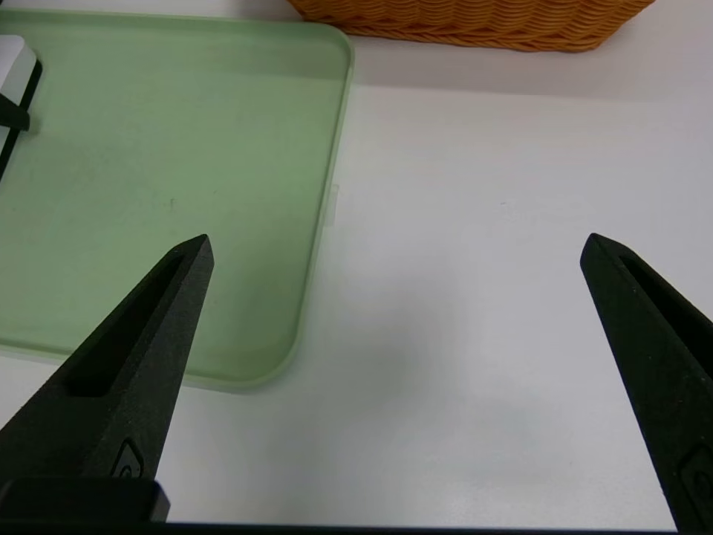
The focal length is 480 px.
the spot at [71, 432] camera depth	63 mm
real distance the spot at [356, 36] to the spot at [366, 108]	69 mm
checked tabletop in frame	no
